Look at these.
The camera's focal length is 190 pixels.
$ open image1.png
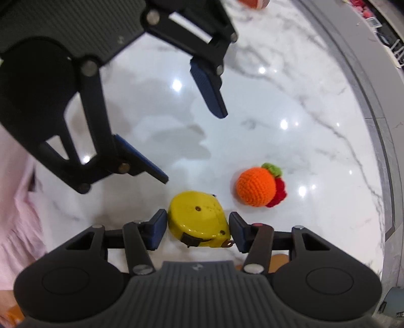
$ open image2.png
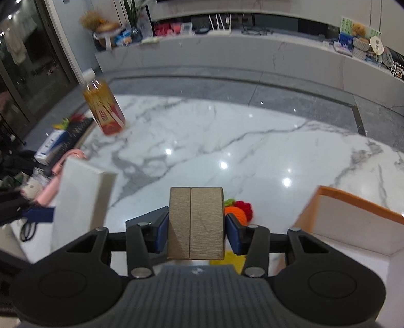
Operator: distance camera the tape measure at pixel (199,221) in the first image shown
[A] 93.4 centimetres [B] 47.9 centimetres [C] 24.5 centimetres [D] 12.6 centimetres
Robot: [D]
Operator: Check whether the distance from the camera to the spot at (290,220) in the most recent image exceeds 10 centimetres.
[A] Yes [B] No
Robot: [A]
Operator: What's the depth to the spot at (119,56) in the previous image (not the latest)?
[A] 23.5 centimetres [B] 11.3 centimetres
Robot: [A]
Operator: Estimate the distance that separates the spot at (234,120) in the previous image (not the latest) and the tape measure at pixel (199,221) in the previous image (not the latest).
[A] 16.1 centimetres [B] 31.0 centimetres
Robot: [A]
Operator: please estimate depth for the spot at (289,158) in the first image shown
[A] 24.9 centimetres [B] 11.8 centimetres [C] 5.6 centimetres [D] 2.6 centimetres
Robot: [A]
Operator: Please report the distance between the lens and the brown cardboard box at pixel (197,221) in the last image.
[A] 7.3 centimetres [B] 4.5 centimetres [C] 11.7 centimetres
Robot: [C]
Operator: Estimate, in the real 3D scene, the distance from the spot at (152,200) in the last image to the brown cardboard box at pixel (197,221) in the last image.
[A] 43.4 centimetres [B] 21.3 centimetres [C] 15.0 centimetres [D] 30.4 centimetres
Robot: [B]
